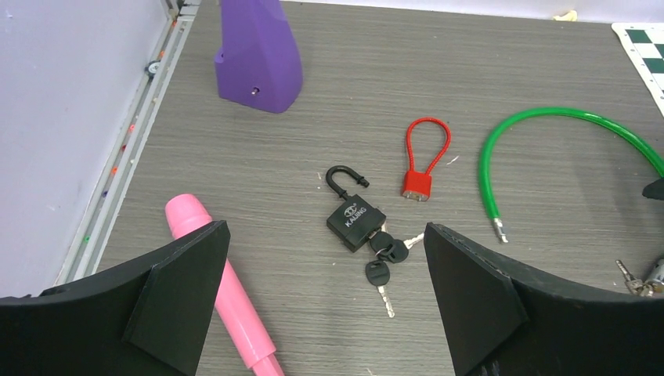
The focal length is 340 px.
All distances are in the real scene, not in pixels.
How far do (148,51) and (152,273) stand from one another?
2.081 feet

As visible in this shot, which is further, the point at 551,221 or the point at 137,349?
the point at 551,221

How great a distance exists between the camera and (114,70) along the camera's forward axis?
50.6 cm

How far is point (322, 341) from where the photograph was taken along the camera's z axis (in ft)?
1.167

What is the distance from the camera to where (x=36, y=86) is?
376 millimetres

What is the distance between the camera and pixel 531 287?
0.074 m

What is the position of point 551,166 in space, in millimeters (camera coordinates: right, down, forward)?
(307, -31, 469)

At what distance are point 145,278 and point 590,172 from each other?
56.0cm

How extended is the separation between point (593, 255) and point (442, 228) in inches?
15.62

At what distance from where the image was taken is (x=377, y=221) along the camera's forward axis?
393 mm

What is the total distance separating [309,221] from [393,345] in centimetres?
16.8

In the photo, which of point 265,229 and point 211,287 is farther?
point 265,229

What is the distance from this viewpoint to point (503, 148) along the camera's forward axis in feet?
1.577

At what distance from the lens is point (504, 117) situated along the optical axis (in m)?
0.508

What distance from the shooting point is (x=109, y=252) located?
0.392 metres

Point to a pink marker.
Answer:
[223,291]

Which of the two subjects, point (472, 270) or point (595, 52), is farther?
point (595, 52)

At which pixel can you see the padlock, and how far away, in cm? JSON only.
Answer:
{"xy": [356, 222], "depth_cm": 39.1}

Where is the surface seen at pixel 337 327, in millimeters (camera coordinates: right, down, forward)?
(6, 149, 363)
